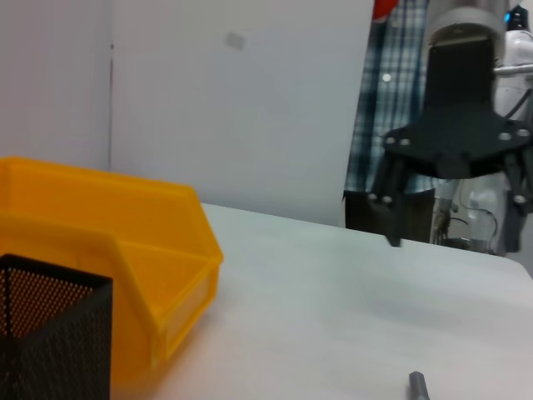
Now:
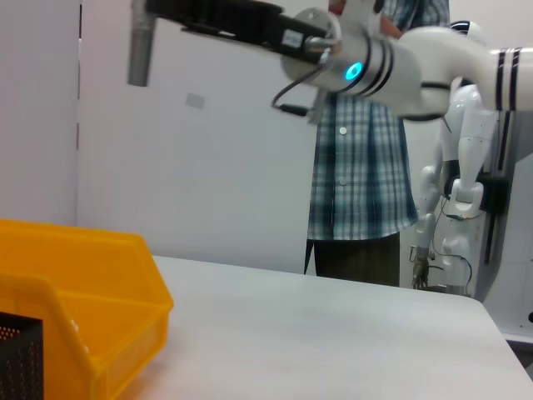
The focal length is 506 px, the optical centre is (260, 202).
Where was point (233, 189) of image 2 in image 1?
[272, 137]
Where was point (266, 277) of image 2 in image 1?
[303, 228]
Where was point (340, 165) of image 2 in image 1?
[380, 114]
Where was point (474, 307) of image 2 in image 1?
[515, 270]
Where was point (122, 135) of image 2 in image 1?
[159, 74]
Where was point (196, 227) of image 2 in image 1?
[231, 174]
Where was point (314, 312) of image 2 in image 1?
[354, 268]
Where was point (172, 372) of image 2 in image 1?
[220, 324]
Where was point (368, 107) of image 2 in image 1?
[416, 53]
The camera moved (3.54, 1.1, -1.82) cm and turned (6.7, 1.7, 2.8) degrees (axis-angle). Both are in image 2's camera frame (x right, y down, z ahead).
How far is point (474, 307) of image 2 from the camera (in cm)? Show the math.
Same point in image 1: (515, 270)
Lens distortion: small
With the camera's turn undone = (515, 270) rotated by (-6.7, -1.7, -2.8) degrees = (506, 318)
Disparity in x = 506 - 474 = 32 px
Pixels from centre = 506 - 260 = 246 px
Depth = (focal length * move right - pixels from centre * move ahead) / disparity = (506 * 3.54 - 246 * (-1.82)) / 32 = (1791.24 - (-447.72)) / 32 = 2238.96 / 32 = 70.0 cm
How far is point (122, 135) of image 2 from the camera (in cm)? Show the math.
Same point in image 1: (159, 74)
Lens distortion: small
With the camera's turn undone = (159, 74) rotated by (-6.7, -1.7, -2.8) degrees = (141, 140)
Disparity in x = 141 - 122 = 19 px
Pixels from centre = 141 - 260 = -119 px
Depth = (focal length * move right - pixels from centre * move ahead) / disparity = (506 * 3.54 - (-119) * (-1.82)) / 19 = (1791.24 - 216.58) / 19 = 1574.66 / 19 = 82.9 cm
